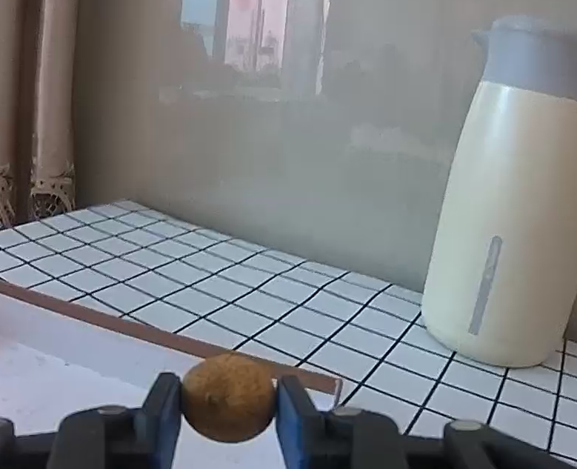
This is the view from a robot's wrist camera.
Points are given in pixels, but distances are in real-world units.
The straight-line distance between point [25, 219] and point [143, 56] is 28.7 centimetres.
The straight-line distance between point [520, 412] and point [512, 150] is 18.8 centimetres.
The straight-line distance between point [462, 118] and point [232, 453] is 37.7 centimetres.
Of point [143, 56] and point [520, 412], the one with the larger depth is point [143, 56].
